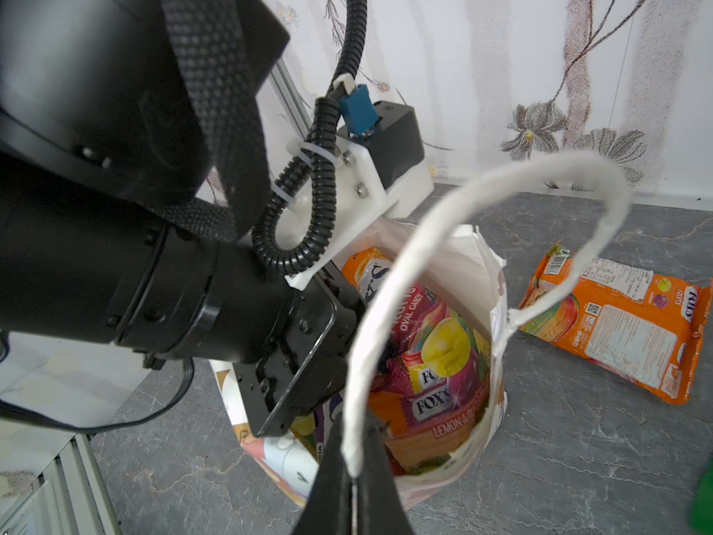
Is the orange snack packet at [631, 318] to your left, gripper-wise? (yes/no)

no

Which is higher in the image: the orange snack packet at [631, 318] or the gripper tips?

the orange snack packet at [631, 318]

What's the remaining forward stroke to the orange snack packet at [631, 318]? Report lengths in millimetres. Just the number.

189

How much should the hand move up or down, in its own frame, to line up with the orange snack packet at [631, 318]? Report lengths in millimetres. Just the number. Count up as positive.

-108

